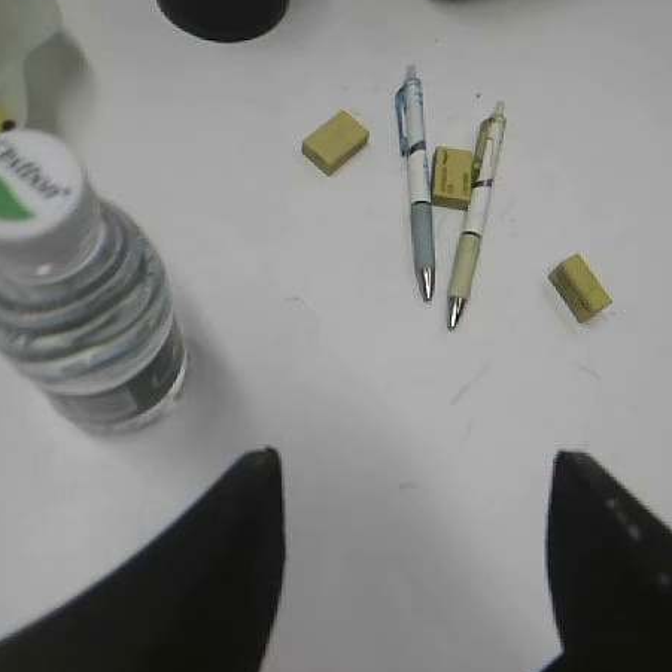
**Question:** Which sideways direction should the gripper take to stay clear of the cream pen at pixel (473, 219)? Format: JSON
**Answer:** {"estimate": "left"}

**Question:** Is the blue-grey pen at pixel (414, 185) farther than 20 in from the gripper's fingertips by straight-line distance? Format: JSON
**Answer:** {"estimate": false}

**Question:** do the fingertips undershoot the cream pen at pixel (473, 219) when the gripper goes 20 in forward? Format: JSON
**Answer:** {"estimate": false}

